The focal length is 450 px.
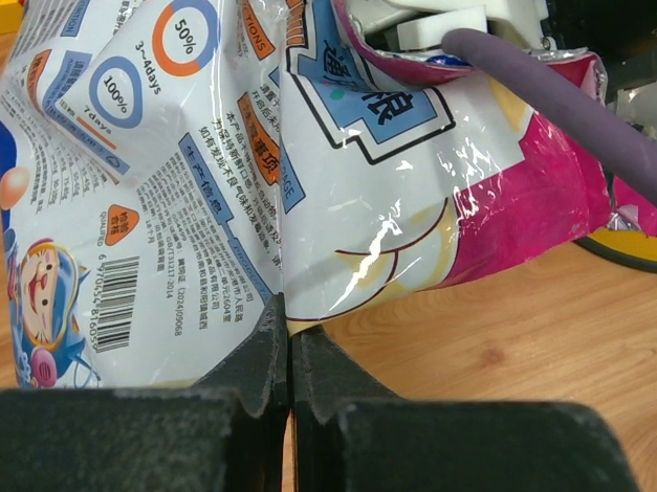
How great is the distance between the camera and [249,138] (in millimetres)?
144

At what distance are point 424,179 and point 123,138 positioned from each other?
0.11 m

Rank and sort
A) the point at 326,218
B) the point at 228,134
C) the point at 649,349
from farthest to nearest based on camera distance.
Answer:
the point at 649,349, the point at 228,134, the point at 326,218

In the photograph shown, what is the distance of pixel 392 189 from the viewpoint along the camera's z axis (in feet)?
0.38

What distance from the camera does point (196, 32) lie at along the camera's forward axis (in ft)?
0.49

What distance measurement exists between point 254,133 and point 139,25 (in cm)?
5.9

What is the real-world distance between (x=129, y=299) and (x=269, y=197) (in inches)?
2.60

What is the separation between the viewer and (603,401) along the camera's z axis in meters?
0.30

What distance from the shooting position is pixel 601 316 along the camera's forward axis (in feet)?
1.02

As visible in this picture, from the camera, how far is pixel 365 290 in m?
0.11

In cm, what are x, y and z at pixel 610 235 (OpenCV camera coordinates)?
(18.6, -0.7, 31.3)

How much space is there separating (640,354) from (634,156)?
290 millimetres

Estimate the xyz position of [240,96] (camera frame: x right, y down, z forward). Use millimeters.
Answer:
(-29, -48, 145)

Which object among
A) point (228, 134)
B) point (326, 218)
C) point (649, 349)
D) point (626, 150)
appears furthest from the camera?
point (649, 349)

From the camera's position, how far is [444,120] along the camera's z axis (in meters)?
0.12

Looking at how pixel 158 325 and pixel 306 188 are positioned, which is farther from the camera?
pixel 158 325

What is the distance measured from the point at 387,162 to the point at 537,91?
38 millimetres

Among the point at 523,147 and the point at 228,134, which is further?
the point at 228,134

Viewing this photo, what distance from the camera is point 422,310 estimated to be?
1.044 feet

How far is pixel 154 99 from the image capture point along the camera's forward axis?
14.9cm

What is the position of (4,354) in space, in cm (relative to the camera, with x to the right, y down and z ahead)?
(-24.9, 8.3, 32.7)

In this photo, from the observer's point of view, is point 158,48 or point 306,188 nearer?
point 306,188

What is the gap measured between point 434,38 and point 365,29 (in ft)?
0.07
